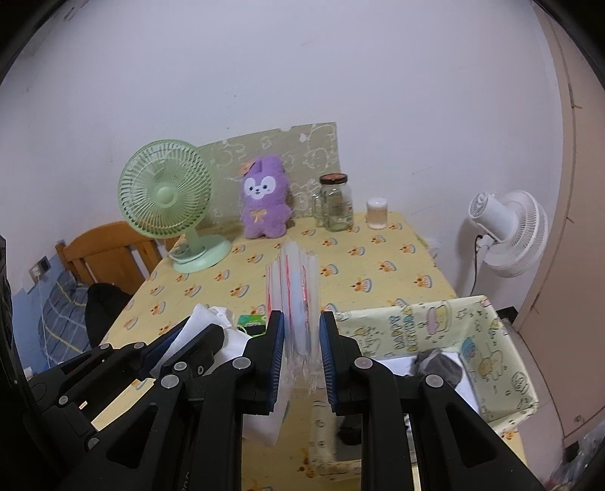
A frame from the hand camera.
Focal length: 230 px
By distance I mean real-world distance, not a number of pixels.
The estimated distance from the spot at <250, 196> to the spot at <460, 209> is 69.2 centimeters.
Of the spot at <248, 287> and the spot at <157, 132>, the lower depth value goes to the spot at <248, 287>.
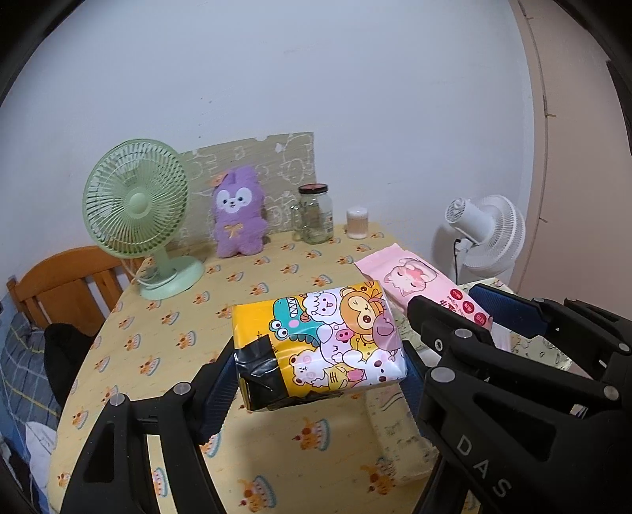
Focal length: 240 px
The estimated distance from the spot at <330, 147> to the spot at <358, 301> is 61.4 centimeters.
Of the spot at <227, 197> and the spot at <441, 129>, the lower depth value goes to the spot at <227, 197>.
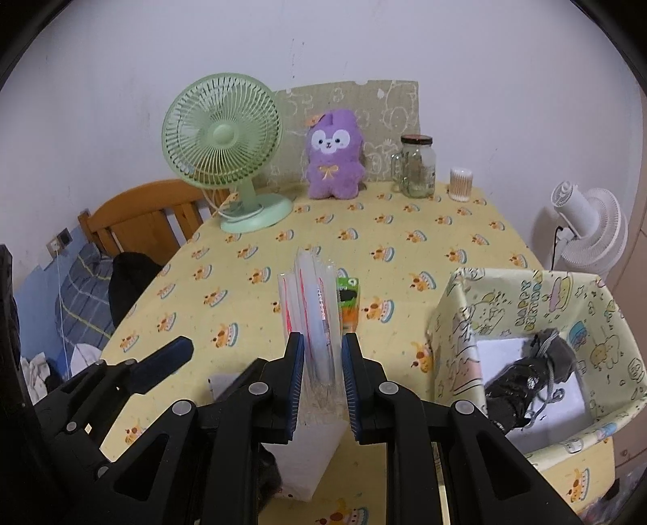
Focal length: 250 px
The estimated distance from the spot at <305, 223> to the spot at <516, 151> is 62.4 centimeters.
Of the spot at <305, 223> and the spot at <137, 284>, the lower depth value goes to the spot at <305, 223>.
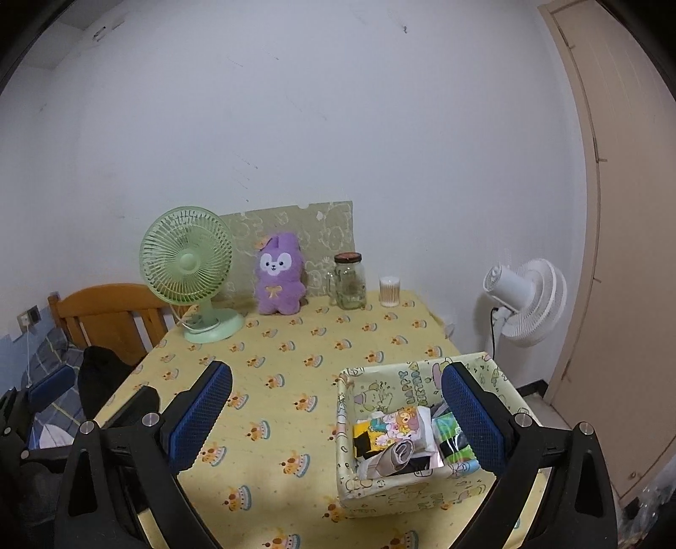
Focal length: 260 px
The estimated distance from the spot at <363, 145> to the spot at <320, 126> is 13.4 centimeters.
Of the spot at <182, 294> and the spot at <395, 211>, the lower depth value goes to the spot at <182, 294>.
